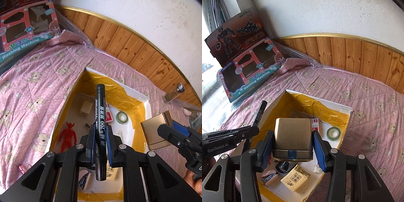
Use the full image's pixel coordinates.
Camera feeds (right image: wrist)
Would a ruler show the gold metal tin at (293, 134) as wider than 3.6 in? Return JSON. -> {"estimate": false}
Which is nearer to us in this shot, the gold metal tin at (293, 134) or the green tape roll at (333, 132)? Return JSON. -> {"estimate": "gold metal tin"}
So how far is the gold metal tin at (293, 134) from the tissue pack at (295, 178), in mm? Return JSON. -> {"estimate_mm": 198}
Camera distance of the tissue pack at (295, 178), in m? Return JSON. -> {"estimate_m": 0.219}
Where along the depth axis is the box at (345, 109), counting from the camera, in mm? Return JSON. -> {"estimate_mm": 224}
